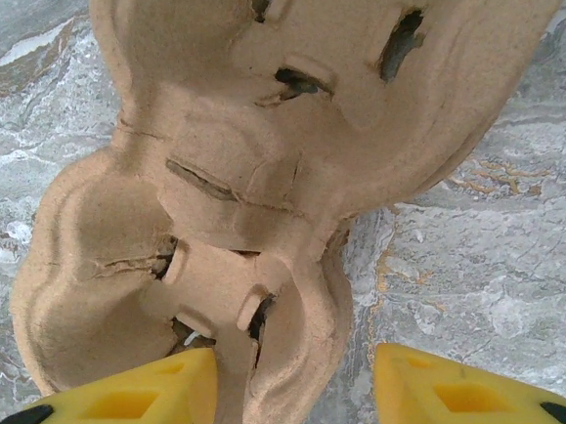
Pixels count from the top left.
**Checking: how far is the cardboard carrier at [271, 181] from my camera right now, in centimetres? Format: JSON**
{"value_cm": 10.1}

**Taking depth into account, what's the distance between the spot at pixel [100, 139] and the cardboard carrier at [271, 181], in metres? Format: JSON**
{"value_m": 0.122}

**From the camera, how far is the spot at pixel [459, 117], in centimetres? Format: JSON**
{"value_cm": 8.1}

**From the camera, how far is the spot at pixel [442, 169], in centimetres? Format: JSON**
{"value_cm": 8.6}

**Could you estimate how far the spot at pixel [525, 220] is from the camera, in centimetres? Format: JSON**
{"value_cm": 13.5}

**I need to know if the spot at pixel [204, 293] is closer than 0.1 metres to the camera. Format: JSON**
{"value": false}

